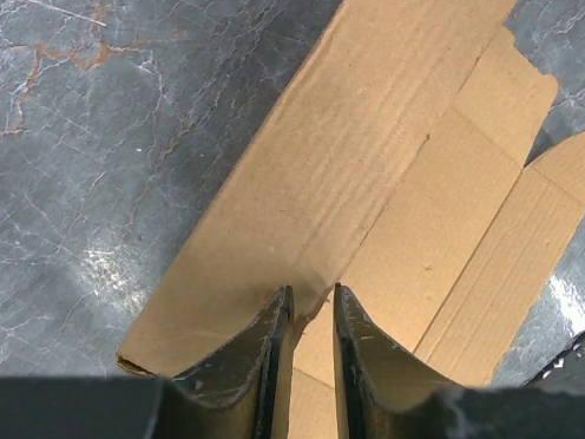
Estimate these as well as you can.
Question: Say which is nearer to the lens: the surface at [552, 162] or the surface at [144, 144]. Answer in a sentence.
Answer: The surface at [144, 144] is nearer the lens.

Question: What depth would a depth sensor at the camera report for the surface at [38, 331]? Answer in a sentence.
Answer: It's roughly 22.1 cm from the lens.

Question: Give me the direct distance from the surface at [144, 144] to the surface at [162, 111]. Tell me briefly.
Answer: Around 1.8 cm, point to point.

Question: How much more distant from the viewpoint is the surface at [465, 213] than the surface at [162, 111]? Tell me briefly.
Answer: 3.8 cm behind.

Question: Please report the distance between the lens and the surface at [50, 130]. Answer in a sentence.
Answer: The surface at [50, 130] sits about 21.6 cm away.

Question: Give me the depth of the surface at [96, 286]. Tell me briefly.
Answer: Roughly 22.5 cm.

